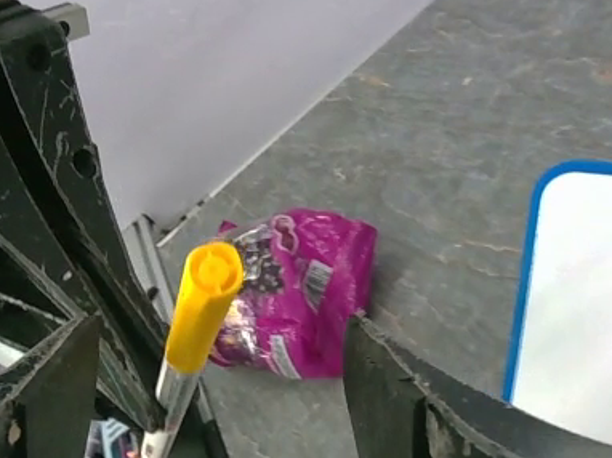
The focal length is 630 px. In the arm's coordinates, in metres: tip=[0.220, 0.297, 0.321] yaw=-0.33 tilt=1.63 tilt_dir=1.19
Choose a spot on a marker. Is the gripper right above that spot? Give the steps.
Marker: at (215, 271)
Where the gripper would land: (218, 332)
Offset right in the picture ≈ 0.015 m
Offset up in the picture ≈ -0.003 m
Picture right, in the arm's axes = (cos(yaw), sin(yaw)) = (cos(-0.33), sin(-0.33)) = (0.946, -0.324)
Picture up, in the arm's axes = (-sin(yaw), cos(yaw)) = (0.324, 0.946)
Move = offset right · picture right + offset up · picture up = 0.015 · (0.946, -0.324) + (-0.003) · (0.324, 0.946) = (0.013, -0.008) m
Target = tip + move = (0.220, 0.297) + (0.013, -0.008) = (0.233, 0.289) m
Distance to move = √(0.013² + (-0.008)²) = 0.015 m
Lined up (within 0.02 m)? 0.015 < 0.02, so yes
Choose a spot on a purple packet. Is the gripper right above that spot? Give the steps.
Purple packet: at (306, 258)
Where the gripper would land: (218, 332)
Offset right in the picture ≈ -0.091 m, after correcting for the viewing angle (in raw pixels, the point is right of the landing spot)
Offset up in the picture ≈ 0.268 m
Picture right, in the arm's axes = (cos(yaw), sin(yaw)) = (cos(-0.33), sin(-0.33)) = (0.946, -0.324)
Picture up, in the arm's axes = (-sin(yaw), cos(yaw)) = (0.324, 0.946)
Move = offset right · picture right + offset up · picture up = -0.091 · (0.946, -0.324) + 0.268 · (0.324, 0.946) = (0.001, 0.283) m
Target = tip + move = (0.220, 0.297) + (0.001, 0.283) = (0.221, 0.580) m
Distance to move = √(0.001² + 0.283²) = 0.283 m
Lined up (within 0.02 m)? 0.283 ≥ 0.02, so no
